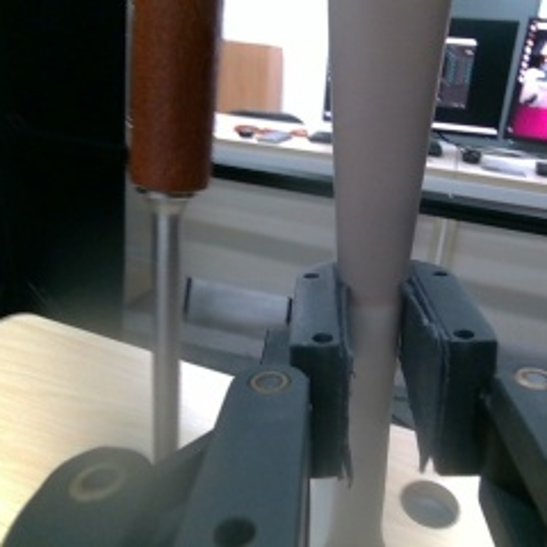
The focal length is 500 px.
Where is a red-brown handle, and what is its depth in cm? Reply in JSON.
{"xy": [176, 23], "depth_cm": 10.2}
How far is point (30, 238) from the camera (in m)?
1.413
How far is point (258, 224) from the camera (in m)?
1.602
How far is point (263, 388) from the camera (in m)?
0.070
